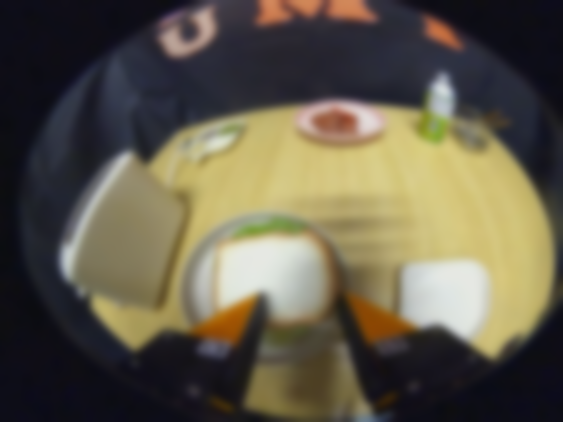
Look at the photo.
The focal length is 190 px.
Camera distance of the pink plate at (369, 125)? 36.6 centimetres.
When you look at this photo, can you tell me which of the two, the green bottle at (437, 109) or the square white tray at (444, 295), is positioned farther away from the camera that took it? The green bottle.
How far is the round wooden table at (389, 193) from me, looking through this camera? 25.1 centimetres.
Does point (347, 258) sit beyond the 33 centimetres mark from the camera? No.
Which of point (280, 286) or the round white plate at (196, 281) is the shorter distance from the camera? Point (280, 286).
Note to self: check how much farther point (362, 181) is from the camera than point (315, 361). 13.9 centimetres.
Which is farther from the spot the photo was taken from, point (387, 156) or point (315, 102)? Point (315, 102).
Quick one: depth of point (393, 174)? 27.1 centimetres.
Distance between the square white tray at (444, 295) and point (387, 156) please 28.1 centimetres.
